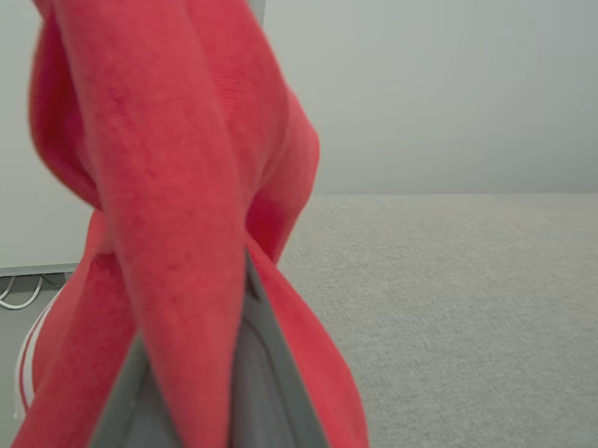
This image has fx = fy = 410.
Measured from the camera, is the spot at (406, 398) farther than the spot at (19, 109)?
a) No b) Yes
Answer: a
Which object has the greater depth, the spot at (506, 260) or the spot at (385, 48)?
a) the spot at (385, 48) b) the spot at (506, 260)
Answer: a
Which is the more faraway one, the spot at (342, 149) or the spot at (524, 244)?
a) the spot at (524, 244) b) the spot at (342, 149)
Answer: b
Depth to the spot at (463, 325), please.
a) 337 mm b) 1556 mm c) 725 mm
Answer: a
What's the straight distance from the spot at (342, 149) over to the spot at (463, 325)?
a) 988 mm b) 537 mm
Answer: b
